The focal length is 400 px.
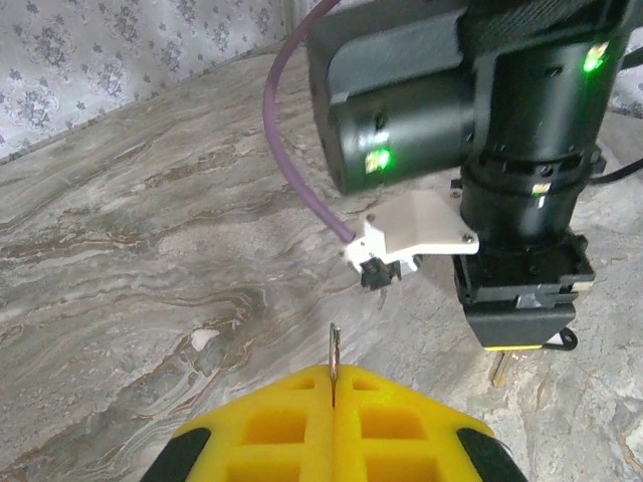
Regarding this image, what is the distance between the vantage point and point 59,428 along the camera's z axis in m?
0.262

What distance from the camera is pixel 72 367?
29.4 cm

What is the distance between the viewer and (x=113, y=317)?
0.325 meters

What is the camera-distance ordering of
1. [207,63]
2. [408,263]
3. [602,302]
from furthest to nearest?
1. [207,63]
2. [602,302]
3. [408,263]

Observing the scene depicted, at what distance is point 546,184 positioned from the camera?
0.175 m

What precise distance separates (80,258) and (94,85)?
13.64 inches

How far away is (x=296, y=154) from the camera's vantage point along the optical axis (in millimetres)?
495

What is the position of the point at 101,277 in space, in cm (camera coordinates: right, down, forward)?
(-20.5, 3.3, 35.8)

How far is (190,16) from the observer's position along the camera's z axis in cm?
66.9

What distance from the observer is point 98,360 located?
0.974ft

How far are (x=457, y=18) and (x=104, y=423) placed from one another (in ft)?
1.010

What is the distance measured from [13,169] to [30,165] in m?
0.020

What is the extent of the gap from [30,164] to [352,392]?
58.5 cm

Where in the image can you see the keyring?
[334, 347]

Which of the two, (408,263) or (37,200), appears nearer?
(408,263)

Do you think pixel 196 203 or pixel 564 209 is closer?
pixel 564 209

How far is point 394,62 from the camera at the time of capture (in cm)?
13.9

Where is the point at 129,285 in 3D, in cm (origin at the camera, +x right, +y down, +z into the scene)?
(-17.6, 3.9, 35.0)
